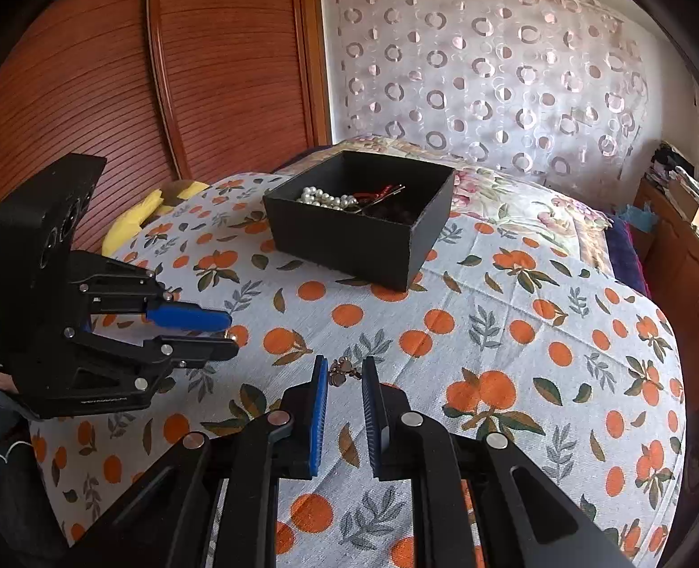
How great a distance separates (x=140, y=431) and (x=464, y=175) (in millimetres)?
1228

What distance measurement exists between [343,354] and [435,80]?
205.2 centimetres

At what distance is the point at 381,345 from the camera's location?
0.168 metres

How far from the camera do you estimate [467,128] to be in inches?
62.79

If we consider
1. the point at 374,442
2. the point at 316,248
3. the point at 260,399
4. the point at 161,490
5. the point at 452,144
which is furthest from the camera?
the point at 452,144

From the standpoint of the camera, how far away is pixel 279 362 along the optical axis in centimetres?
16.3

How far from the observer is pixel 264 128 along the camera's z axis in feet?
3.244

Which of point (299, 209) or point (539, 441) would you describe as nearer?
point (539, 441)

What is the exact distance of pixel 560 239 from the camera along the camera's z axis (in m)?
0.700

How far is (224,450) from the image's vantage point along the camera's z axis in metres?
0.066

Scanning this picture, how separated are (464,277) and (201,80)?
1.009 m

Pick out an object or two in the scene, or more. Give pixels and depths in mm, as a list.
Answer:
- orange-print bedspread (503, 309): 181 mm

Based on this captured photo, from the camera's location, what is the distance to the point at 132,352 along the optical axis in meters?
0.108

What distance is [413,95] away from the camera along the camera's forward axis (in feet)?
5.356

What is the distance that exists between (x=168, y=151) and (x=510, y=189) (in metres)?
1.279

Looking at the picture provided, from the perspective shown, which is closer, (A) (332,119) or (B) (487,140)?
(B) (487,140)

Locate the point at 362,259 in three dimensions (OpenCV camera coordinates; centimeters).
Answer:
(0.9, -1.8, 19.7)

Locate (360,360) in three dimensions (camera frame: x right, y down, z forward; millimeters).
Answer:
(7, 46, 162)
